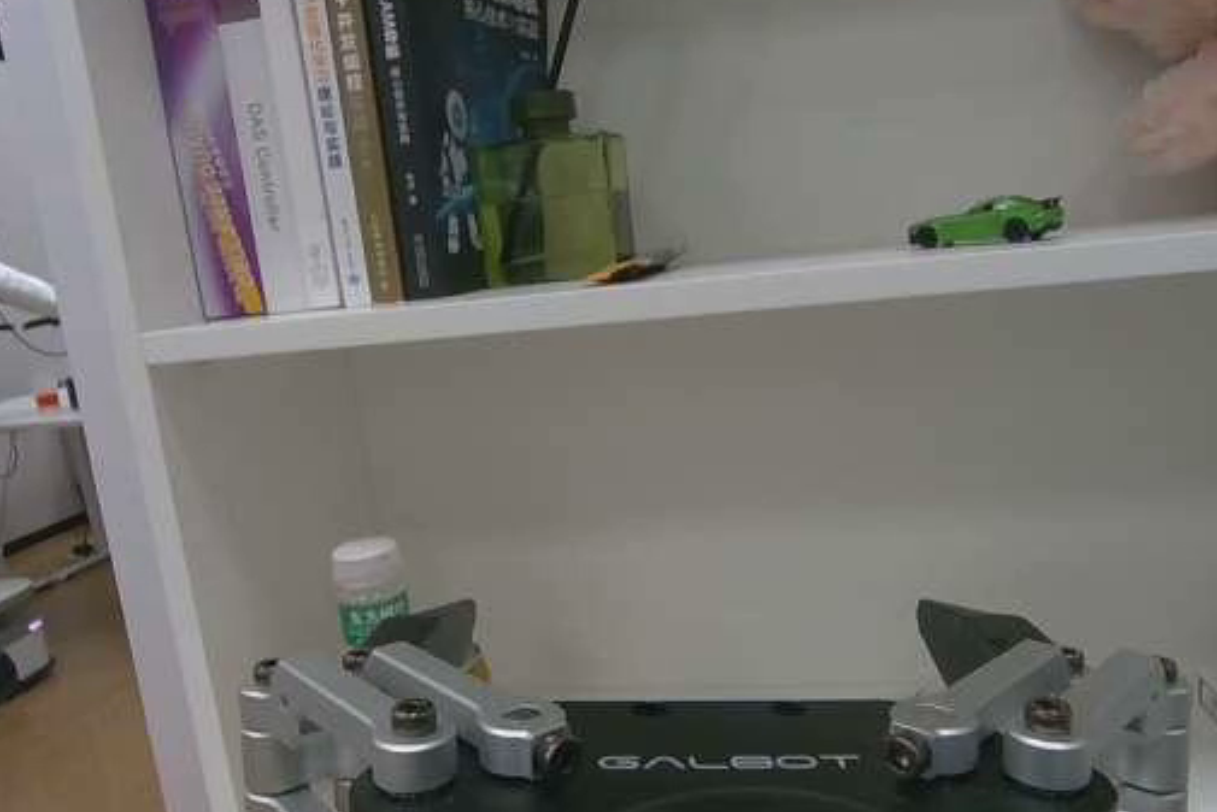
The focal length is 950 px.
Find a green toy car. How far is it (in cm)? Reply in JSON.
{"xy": [984, 220], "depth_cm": 50.5}
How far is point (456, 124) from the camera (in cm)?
57.0
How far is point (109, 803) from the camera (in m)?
2.053
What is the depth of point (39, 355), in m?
4.064
